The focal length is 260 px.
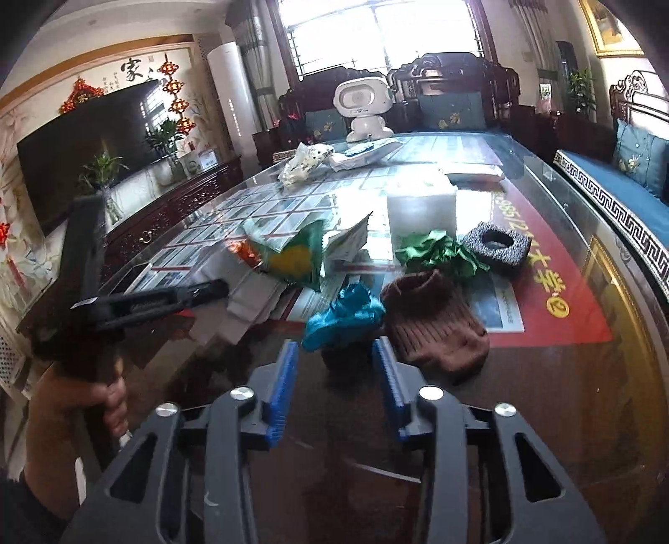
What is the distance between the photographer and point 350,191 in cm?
46.2

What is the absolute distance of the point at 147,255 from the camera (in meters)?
0.485

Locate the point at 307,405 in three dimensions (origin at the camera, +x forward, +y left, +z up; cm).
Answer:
(15.3, 1.6, -8.1)

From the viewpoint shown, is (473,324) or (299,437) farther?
(473,324)

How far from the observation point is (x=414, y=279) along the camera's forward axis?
0.191 meters

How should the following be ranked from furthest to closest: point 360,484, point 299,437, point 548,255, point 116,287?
point 116,287 > point 548,255 > point 299,437 > point 360,484

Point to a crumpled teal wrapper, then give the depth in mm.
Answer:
(342, 315), 163 mm

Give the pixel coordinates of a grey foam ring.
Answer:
(497, 246)

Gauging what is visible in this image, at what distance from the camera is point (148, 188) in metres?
1.674

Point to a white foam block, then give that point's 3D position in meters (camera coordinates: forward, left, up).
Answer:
(420,207), at (0.262, -0.095, 0.080)

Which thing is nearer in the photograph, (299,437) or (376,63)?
(299,437)

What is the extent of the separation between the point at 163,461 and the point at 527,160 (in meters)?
0.806

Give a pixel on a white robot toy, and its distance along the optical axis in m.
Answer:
[363,109], 0.906 m

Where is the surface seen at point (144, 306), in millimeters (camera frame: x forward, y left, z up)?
(131, 120, -16)

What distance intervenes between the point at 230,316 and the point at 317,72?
2472mm

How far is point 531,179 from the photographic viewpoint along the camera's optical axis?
378 millimetres

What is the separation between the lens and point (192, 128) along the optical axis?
6.308ft

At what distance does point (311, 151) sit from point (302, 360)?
572 mm

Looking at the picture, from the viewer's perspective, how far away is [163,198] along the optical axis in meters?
1.355

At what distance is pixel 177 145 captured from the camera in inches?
71.50

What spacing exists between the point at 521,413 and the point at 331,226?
0.315 metres

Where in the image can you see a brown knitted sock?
(434, 324)
